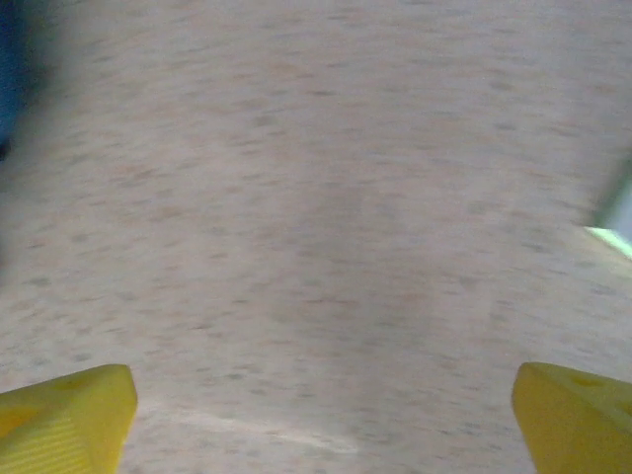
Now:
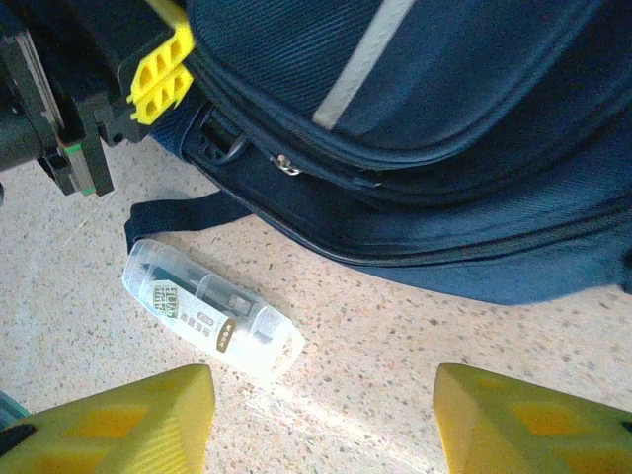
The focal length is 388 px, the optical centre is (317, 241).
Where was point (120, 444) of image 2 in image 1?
on the gripper
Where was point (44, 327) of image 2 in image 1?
out of view
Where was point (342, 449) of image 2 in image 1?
out of view
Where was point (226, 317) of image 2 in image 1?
out of view
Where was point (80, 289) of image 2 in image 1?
out of view
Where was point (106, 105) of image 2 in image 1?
moved
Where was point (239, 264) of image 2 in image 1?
out of view
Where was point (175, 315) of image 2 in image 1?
out of view
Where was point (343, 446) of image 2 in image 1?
out of view
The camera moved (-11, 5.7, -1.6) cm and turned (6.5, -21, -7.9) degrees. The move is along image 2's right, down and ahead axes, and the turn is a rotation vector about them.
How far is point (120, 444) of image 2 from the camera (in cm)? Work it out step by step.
Match in image 1: it moves with the camera, so can't triangulate
Depth by eye ≈ 5.9 cm
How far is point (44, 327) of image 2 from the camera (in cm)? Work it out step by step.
Match in image 1: out of view, so can't triangulate
Depth by eye ≈ 32.5 cm
